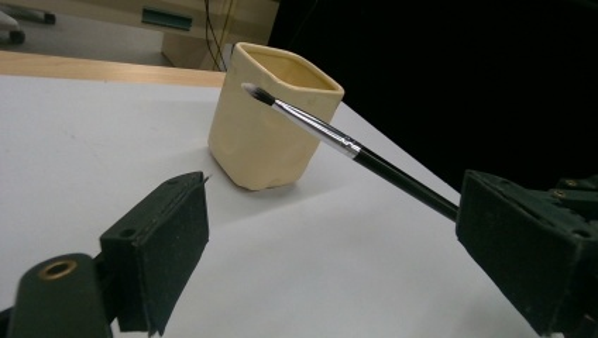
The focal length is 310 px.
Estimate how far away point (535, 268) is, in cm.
6.5
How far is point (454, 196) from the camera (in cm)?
45.5
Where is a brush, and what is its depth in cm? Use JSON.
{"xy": [332, 138], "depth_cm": 12.5}
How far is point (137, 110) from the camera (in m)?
0.31
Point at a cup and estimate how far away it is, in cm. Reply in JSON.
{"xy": [272, 127], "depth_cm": 23.7}
